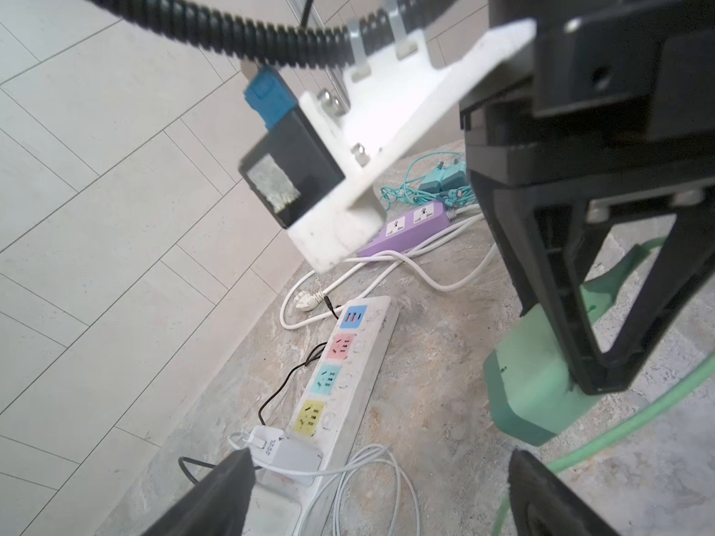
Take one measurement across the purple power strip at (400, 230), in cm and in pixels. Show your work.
Real size ≈ 5.4 cm
Opposite edges: (395, 219), (409, 249)
Size in pixels = √((409 − 395)² + (249 − 219)²) = 33 px
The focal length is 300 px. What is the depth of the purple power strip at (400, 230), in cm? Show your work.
Distance from the camera = focal length × real size / size in pixels = 300 × 5.4 / 33 = 49.1 cm
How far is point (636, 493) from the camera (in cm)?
18.6
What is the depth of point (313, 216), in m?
0.103
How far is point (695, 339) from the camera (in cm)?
21.8
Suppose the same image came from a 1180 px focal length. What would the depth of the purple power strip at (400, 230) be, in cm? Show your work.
Distance from the camera = focal length × real size / size in pixels = 1180 × 5.4 / 33 = 193.1 cm
